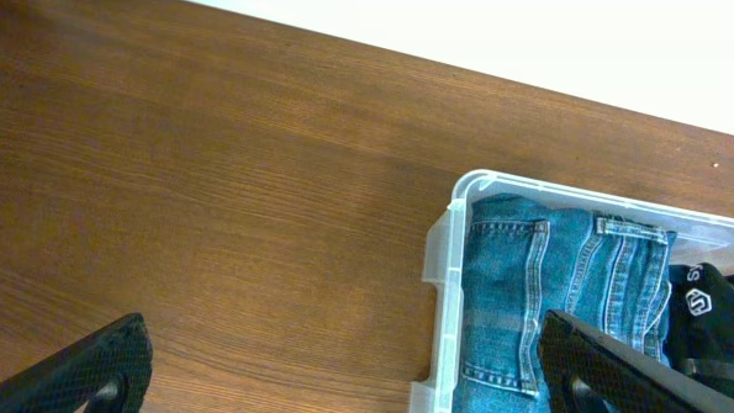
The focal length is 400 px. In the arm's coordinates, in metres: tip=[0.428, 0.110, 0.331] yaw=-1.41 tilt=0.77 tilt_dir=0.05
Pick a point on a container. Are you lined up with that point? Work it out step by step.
Container: pixel (709, 233)
Spot straight below the gripper: (311, 323)
Offset right in the image ≈ 0.359 m
Offset up in the image ≈ 0.081 m
Image right, in the arm's axes = (cos(yaw), sin(yaw)) = (cos(-1.41), sin(-1.41)) = (0.160, -0.987)
Image up, in the arm's axes = (-sin(yaw), cos(yaw)) = (0.987, 0.160)
Move = offset right * image right + offset up * image up = 0.359 * (0.160, -0.987) + 0.081 * (0.987, 0.160) = (0.137, -0.341) m
New position = tip + move = (0.428, 0.110) + (0.137, -0.341) = (0.565, -0.231) m
Length of the move = sqrt(0.137^2 + (-0.341)^2) = 0.367 m
Lined up (within 0.02 m)? 0.367 >= 0.02, so no
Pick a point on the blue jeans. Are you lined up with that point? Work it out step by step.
Blue jeans: pixel (575, 260)
Spot straight below the gripper: (311, 323)
Offset right in the image ≈ 0.222 m
Offset up in the image ≈ 0.053 m
Image right, in the arm's axes = (cos(yaw), sin(yaw)) = (cos(-1.41), sin(-1.41)) = (0.160, -0.987)
Image up, in the arm's axes = (-sin(yaw), cos(yaw)) = (0.987, 0.160)
Move = offset right * image right + offset up * image up = 0.222 * (0.160, -0.987) + 0.053 * (0.987, 0.160) = (0.088, -0.211) m
New position = tip + move = (0.428, 0.110) + (0.088, -0.211) = (0.516, -0.101) m
Length of the move = sqrt(0.088^2 + (-0.211)^2) = 0.229 m
Lined up (within 0.02 m)? 0.229 >= 0.02, so no
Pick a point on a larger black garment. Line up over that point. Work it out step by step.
Larger black garment: pixel (705, 338)
Spot straight below the gripper: (311, 323)
Offset right in the image ≈ 0.342 m
Offset up in the image ≈ -0.011 m
Image right, in the arm's axes = (cos(yaw), sin(yaw)) = (cos(-1.41), sin(-1.41)) = (0.160, -0.987)
Image up, in the arm's axes = (-sin(yaw), cos(yaw)) = (0.987, 0.160)
Move = offset right * image right + offset up * image up = 0.342 * (0.160, -0.987) + (-0.011) * (0.987, 0.160) = (0.044, -0.339) m
New position = tip + move = (0.428, 0.110) + (0.044, -0.339) = (0.472, -0.229) m
Length of the move = sqrt(0.044^2 + (-0.339)^2) = 0.342 m
Lined up before moving (within 0.02 m)? 0.342 >= 0.02, so no
